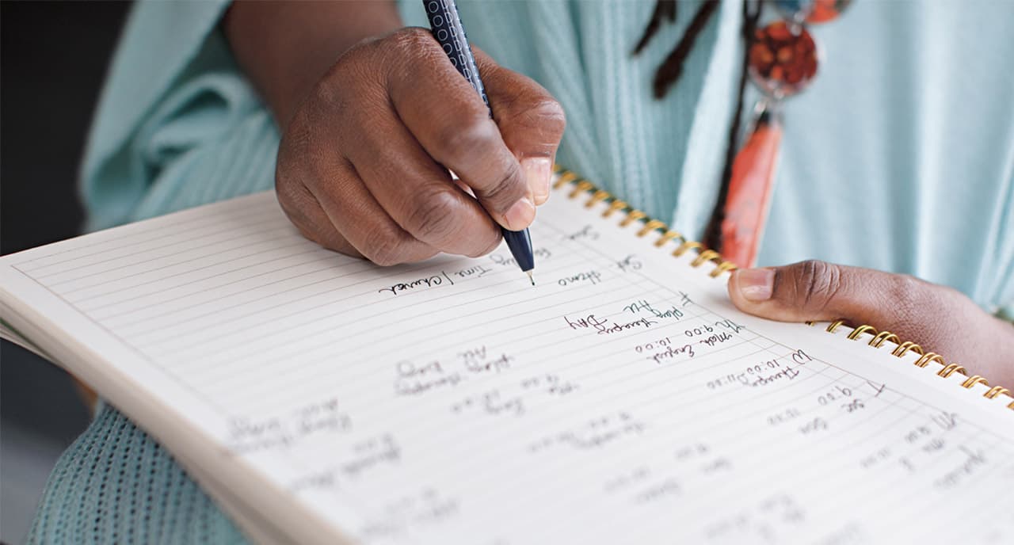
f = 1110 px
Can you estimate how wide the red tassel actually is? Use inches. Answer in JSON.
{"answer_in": 0.6}

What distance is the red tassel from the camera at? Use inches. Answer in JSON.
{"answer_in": 16.0}

